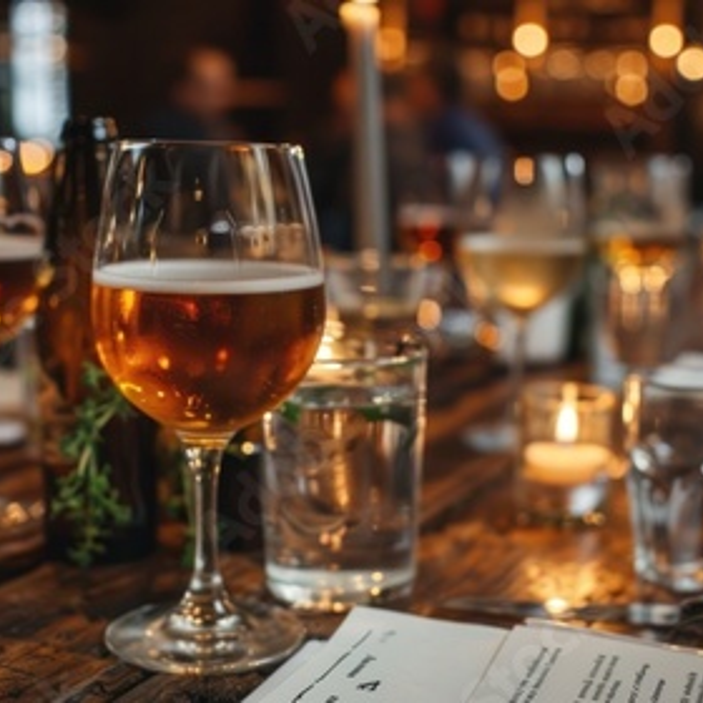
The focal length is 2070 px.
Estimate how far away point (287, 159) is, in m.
0.767
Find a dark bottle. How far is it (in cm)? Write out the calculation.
Position in the image: (81, 390)
Endpoints: (71, 119), (101, 561)
Size in the image = √((101 - 71)² + (561 - 119)²) = 443 px
Physical size ≈ 18.7 cm
Distance from the camera = focal length · physical size / size in the image = 2070 · 18.7 / 443 = 87.4 cm
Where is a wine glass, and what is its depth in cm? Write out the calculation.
Position in the image: (204, 352)
Endpoints: (204, 674), (209, 146)
Size in the image = √((209 - 204)² + (674 - 146)²) = 528 px
Physical size ≈ 19.4 cm
Distance from the camera = focal length · physical size / size in the image = 2070 · 19.4 / 528 = 76.1 cm
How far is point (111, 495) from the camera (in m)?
0.873
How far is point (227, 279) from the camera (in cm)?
76.2
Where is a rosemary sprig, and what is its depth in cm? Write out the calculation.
Position in the image: (91, 470)
Endpoints: (86, 566), (96, 367)
Size in the image = √((96 - 86)² + (566 - 367)²) = 199 px
Physical size ≈ 8.3 cm
Distance from the camera = focal length · physical size / size in the image = 2070 · 8.3 / 199 = 86.3 cm
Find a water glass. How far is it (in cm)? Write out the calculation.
Position in the image: (347, 475)
Endpoints: (322, 608), (372, 330)
Size in the image = √((372 - 322)² + (608 - 330)²) = 282 px
Physical size ≈ 11.5 cm
Distance from the camera = focal length · physical size / size in the image = 2070 · 11.5 / 282 = 84.4 cm
